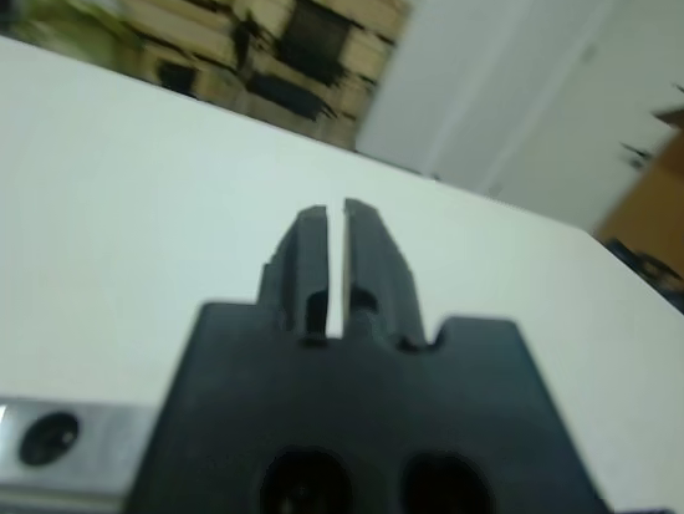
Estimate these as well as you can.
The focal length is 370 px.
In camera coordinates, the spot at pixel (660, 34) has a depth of 210.6cm.
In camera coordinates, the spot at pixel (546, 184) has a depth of 264.3cm.
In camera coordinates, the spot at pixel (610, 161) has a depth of 229.4cm.
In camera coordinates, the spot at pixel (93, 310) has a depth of 21.9cm.
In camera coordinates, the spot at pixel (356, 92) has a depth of 232.7cm.
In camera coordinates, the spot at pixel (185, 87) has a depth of 196.7cm.
